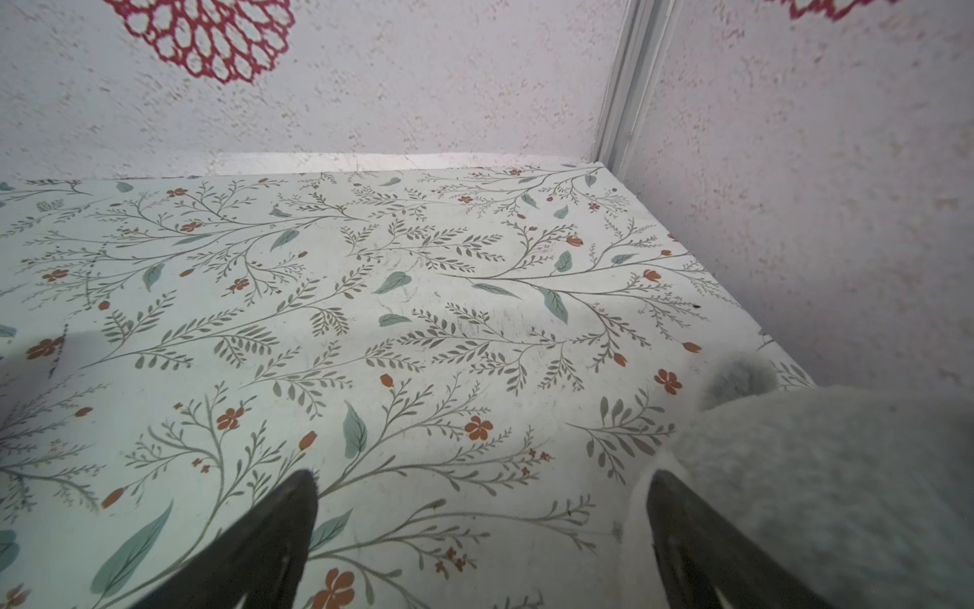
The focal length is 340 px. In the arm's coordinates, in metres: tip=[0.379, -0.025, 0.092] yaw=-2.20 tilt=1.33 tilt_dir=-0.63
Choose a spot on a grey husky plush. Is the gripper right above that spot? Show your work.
Grey husky plush: pixel (837, 472)
Where the gripper would land: (478, 575)
Error right in the image ≈ 0.085 m
Error up in the image ≈ -0.003 m
Image right, in the arm's axes = (cos(yaw), sin(yaw)) = (cos(-2.20), sin(-2.20)) = (-0.589, -0.808)
Image up, in the arm's axes = (-sin(yaw), cos(yaw)) = (0.808, -0.589)
Move = error right × image right + error up × image up = 0.085 × (-0.589, -0.808) + (-0.003) × (0.808, -0.589) = (-0.052, -0.067) m
Goal = tip + move = (0.379, -0.025) + (-0.052, -0.067) = (0.327, -0.092) m
Distance to move = √((-0.052)² + (-0.067)²) = 0.085 m
Lined up (within 0.02 m)? 0.085 ≥ 0.02, so no
